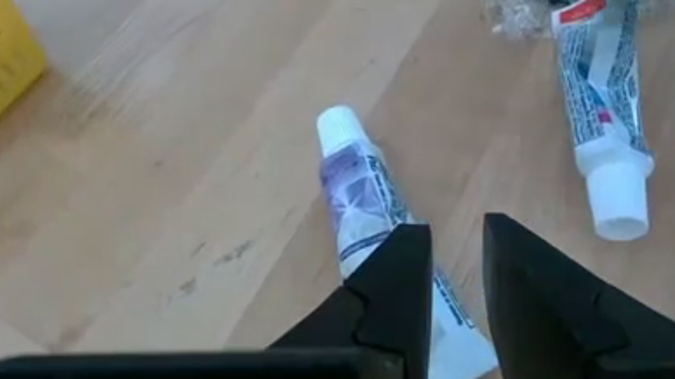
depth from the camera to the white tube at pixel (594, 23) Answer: It's 8.0 inches away.
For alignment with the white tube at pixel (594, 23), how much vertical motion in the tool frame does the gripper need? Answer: It's 0.9 inches up.
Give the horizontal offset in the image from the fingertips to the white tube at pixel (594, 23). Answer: My estimate is 2.3 inches to the right.
